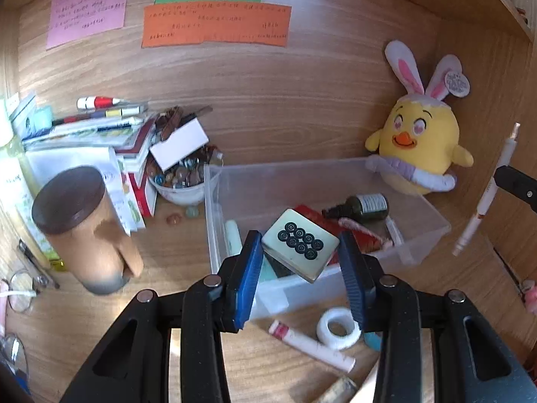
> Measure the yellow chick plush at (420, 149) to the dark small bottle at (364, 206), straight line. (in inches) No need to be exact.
6in.
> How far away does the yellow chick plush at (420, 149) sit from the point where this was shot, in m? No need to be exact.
0.33m.
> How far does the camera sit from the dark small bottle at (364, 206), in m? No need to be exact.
0.29m.
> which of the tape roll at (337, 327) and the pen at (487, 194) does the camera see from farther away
The tape roll.
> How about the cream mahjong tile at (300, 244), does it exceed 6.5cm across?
No.
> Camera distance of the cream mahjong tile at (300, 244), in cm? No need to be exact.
12cm.
